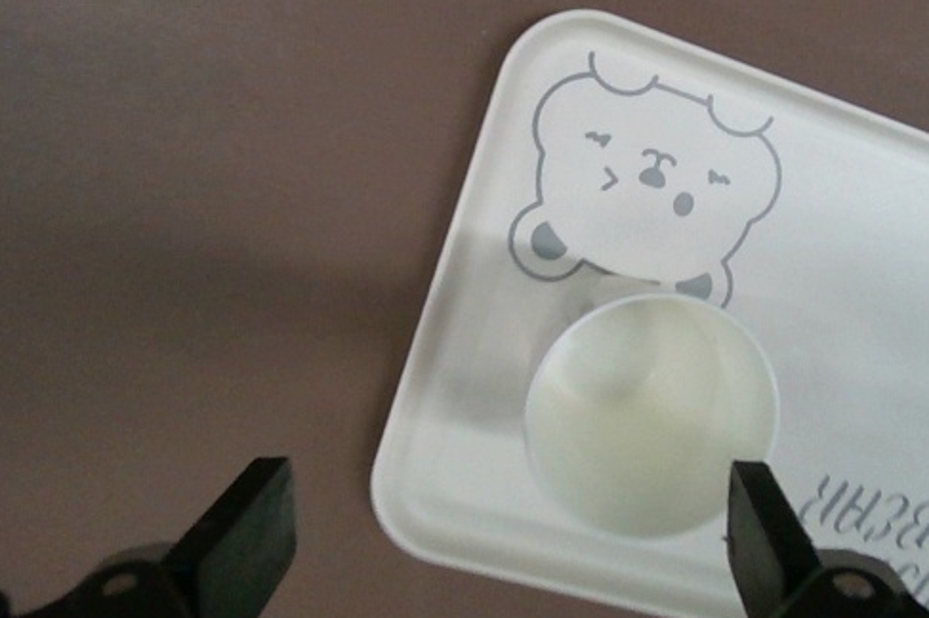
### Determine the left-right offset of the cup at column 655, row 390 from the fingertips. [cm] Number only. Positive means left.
-5.0

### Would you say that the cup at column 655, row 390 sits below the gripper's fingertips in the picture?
no

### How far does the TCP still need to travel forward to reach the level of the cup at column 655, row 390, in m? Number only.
0.135

